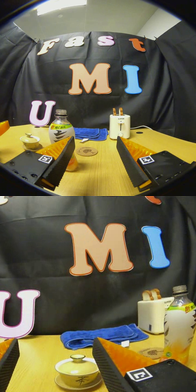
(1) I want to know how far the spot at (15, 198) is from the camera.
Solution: 23.5 inches
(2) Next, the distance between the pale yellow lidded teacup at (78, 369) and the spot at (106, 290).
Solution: 22.0 inches
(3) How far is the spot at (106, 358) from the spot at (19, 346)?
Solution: 20.0 inches
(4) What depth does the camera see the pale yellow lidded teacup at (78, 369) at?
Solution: 7.9 inches
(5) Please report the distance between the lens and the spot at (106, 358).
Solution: 4.3 inches
